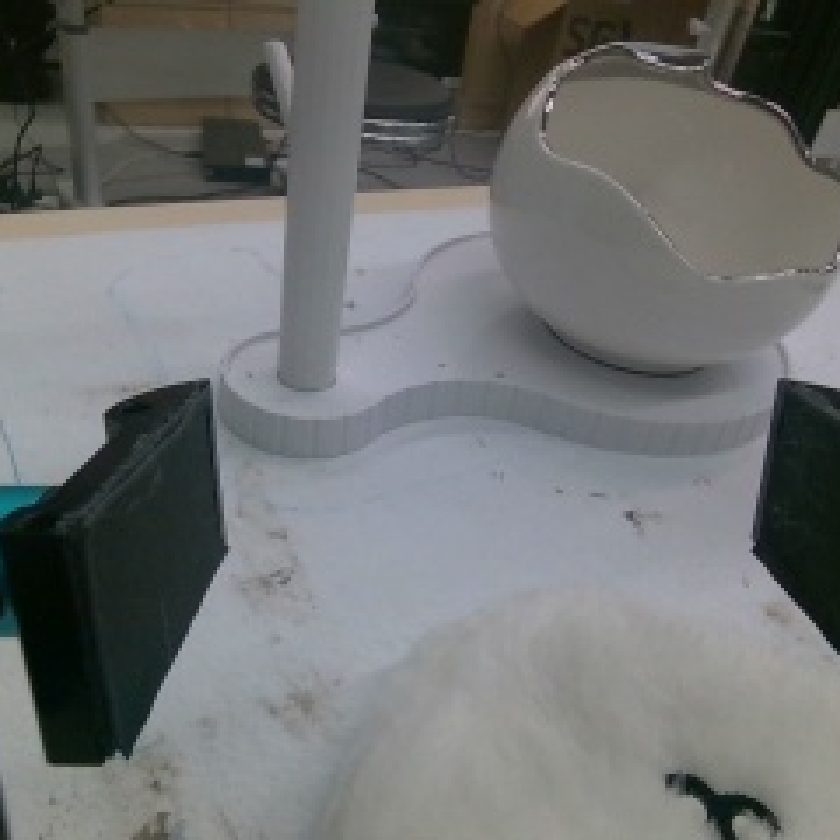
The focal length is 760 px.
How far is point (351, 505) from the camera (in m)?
0.233
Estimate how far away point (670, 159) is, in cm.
33.4
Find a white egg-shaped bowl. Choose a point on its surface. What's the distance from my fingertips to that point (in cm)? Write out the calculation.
Where the fingertips would meet: pixel (488, 470), depth ≈ 11.4 cm
White egg-shaped bowl: pixel (708, 218), depth ≈ 33.4 cm
Forward = object depth - fingertip depth = 33.4 - 11.4 = 22.0 cm
Right of the fingertips ≈ 11.6 cm
Down from the fingertips ≈ -9.6 cm
Distance = sqrt(forward^2 + right^2 + down^2) = sqrt(22.0^2 + 11.6^2 + (-9.6)^2) = 26.7 cm
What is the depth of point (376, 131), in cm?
105.3
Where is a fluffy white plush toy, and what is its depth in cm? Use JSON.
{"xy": [586, 722], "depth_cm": 18.3}
